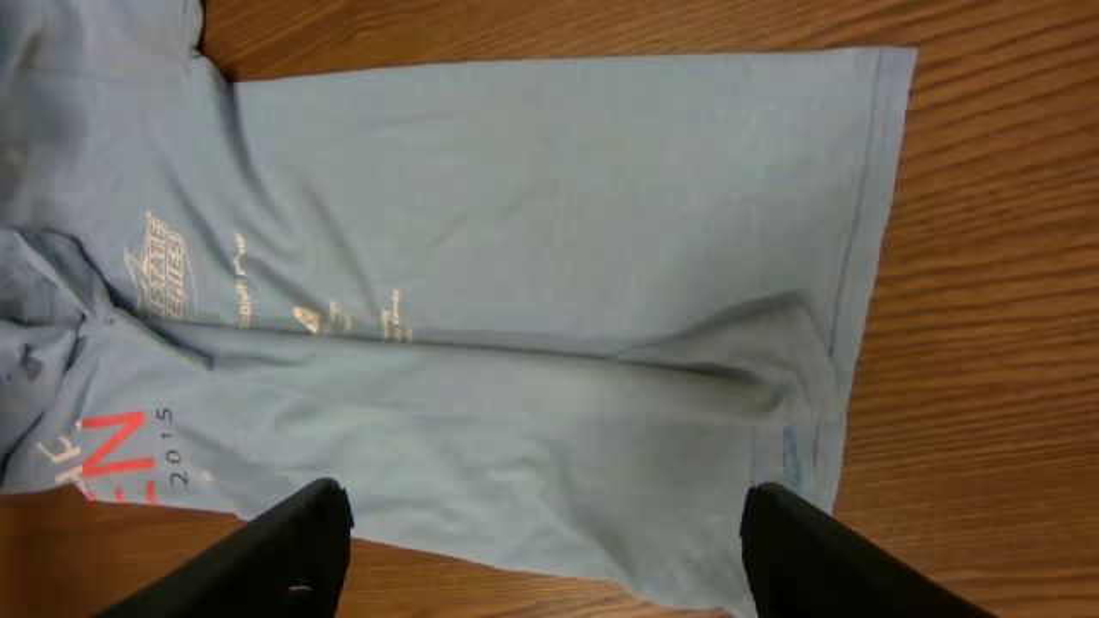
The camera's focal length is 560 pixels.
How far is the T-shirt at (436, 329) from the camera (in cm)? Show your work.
Real size ~ 30.2 cm
Opposite edges: (422, 548), (455, 64)
Size in the image = sqrt((455 - 422)**2 + (548 - 64)**2) = 485 px
Distance = focal length * real size / size in the image = 560 * 30.2 / 485 = 34.9 cm
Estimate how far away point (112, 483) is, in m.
0.42
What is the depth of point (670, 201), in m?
0.30
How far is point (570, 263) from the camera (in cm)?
31.6
